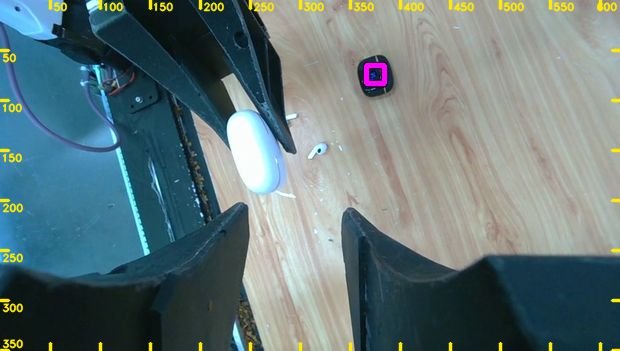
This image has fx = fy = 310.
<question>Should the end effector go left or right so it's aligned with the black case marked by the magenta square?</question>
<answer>right</answer>
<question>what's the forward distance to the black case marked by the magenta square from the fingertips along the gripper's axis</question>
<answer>approx. 28.6 cm</answer>
